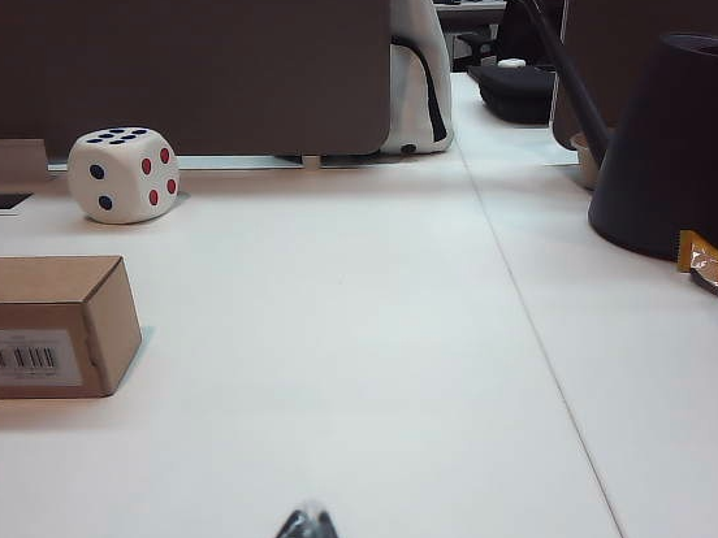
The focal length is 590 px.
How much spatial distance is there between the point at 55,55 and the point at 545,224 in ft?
1.931

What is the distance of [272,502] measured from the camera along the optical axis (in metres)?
0.289

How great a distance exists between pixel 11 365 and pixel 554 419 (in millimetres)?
322

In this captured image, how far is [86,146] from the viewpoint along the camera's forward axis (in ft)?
1.936

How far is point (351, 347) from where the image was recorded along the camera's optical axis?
40.6cm

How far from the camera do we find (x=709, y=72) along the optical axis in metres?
0.460

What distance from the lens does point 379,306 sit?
1.498 ft

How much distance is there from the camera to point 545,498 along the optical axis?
287 millimetres

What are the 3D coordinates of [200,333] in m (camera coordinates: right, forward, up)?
(-0.114, 0.428, -0.047)

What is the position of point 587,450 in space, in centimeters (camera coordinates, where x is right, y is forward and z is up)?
(12.3, 31.6, -9.7)

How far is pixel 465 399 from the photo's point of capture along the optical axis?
0.355 m

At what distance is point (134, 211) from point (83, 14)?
0.833 feet

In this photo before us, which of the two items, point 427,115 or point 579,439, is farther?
point 427,115

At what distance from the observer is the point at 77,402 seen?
363 mm

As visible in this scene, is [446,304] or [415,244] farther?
[415,244]

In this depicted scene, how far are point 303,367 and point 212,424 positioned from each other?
0.071m

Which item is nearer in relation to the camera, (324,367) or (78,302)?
(78,302)
